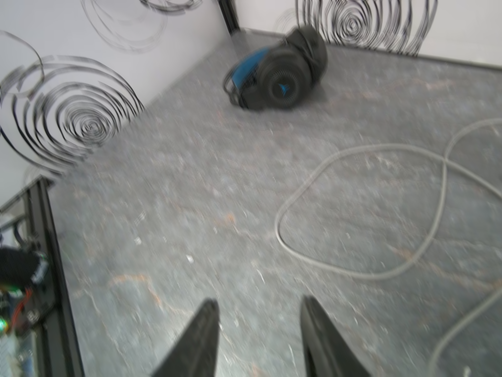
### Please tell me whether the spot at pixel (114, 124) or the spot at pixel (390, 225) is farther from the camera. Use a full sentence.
In terms of distance to the camera, between the spot at pixel (114, 124) and the spot at pixel (390, 225) the larger belongs to the spot at pixel (114, 124).

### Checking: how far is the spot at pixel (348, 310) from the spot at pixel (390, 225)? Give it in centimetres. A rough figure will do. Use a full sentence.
The vector from the spot at pixel (348, 310) to the spot at pixel (390, 225) has a length of 11 centimetres.

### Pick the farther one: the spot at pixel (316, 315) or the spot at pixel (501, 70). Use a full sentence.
Checking the spot at pixel (316, 315) against the spot at pixel (501, 70), the farther from the camera turns out to be the spot at pixel (501, 70).

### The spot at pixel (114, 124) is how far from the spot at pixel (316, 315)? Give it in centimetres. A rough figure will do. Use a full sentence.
The distance of the spot at pixel (316, 315) from the spot at pixel (114, 124) is about 76 centimetres.

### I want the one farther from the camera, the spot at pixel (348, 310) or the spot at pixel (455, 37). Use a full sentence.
Measured from the camera, the farther of the spot at pixel (348, 310) and the spot at pixel (455, 37) is the spot at pixel (455, 37).

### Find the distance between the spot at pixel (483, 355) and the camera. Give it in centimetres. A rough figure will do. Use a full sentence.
Seen from the camera, the spot at pixel (483, 355) lies at a depth of 18 centimetres.

